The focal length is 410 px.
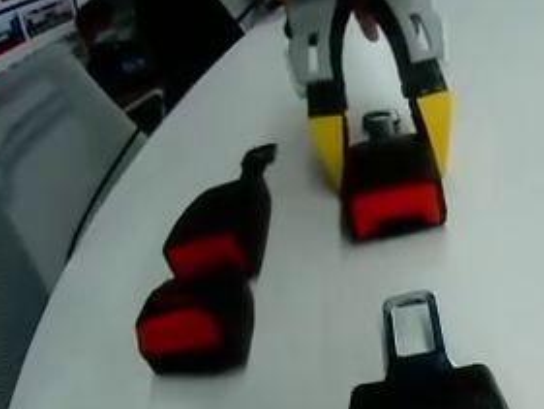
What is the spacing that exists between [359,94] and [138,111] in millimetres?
1852

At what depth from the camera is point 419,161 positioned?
0.20m

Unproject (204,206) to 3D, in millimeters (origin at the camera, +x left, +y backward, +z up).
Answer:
(41, -244, 0)

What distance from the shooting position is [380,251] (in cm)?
19.9

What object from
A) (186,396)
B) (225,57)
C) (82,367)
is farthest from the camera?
(225,57)

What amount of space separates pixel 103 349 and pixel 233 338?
11.0 cm

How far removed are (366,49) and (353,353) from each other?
0.49m

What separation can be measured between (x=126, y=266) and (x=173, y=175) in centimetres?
12.5

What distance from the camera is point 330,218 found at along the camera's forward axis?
0.784ft

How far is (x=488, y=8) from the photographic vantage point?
24.46 inches

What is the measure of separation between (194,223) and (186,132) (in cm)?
29.4

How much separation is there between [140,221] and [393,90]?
26.0 cm

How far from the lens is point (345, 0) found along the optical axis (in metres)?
0.24

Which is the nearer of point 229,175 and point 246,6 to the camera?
point 229,175

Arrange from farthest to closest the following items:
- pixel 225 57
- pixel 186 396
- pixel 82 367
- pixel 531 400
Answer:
pixel 225 57
pixel 82 367
pixel 186 396
pixel 531 400

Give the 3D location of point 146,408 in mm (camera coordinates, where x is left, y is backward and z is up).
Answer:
(69, -178, -92)

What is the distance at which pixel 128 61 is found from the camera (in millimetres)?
1968

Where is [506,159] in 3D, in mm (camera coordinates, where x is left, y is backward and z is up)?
(-142, -224, 32)

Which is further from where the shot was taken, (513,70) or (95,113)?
(95,113)

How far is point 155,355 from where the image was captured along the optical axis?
172 millimetres

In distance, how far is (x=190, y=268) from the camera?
0.697 ft

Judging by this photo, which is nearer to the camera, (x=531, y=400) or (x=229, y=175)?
(x=531, y=400)

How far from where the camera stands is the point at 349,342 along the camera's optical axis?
0.532 feet
